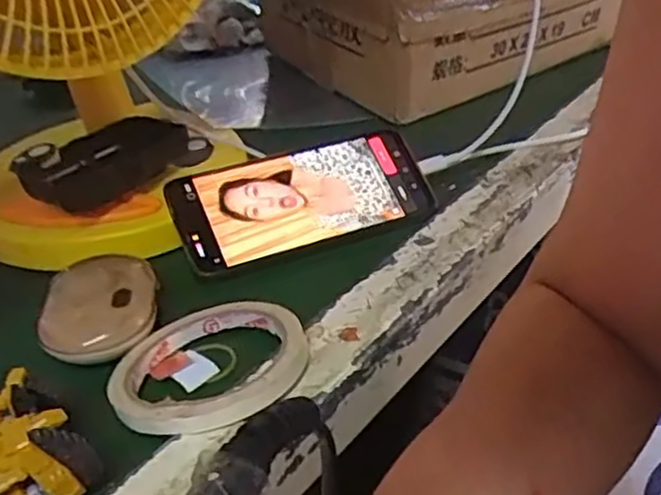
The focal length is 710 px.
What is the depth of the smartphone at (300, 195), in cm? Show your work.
Opposite edges: (177, 232), (419, 166)
True span parallel to the image plane ≈ 16.7 cm
Span in the image = √((419 - 177)² + (232 - 166)²) = 251 px
Distance = focal length · true span / span in the image = 710 · 16.7 / 251 = 47.2 cm
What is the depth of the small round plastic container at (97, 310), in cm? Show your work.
Opposite edges: (39, 314), (157, 314)
True span parallel to the image plane ≈ 6.7 cm
Span in the image = 157 - 39 = 118 px
Distance = focal length · true span / span in the image = 710 · 6.7 / 118 = 40.3 cm
